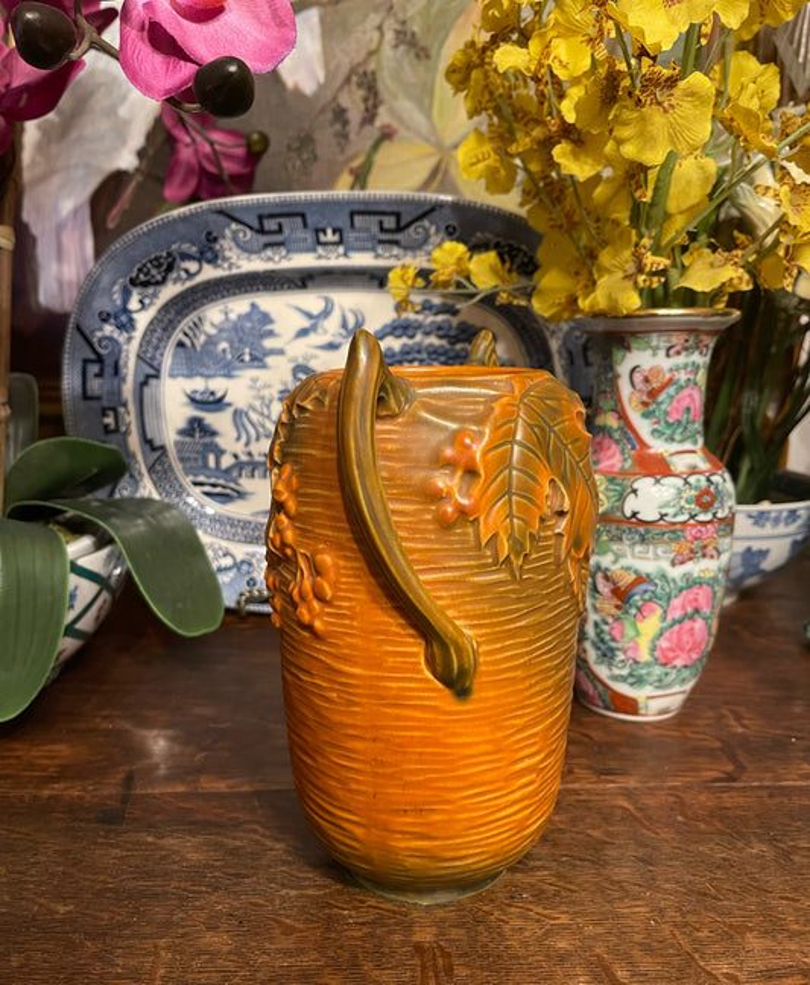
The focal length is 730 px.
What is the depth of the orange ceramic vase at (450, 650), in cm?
32.0
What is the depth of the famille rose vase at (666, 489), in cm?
50.0
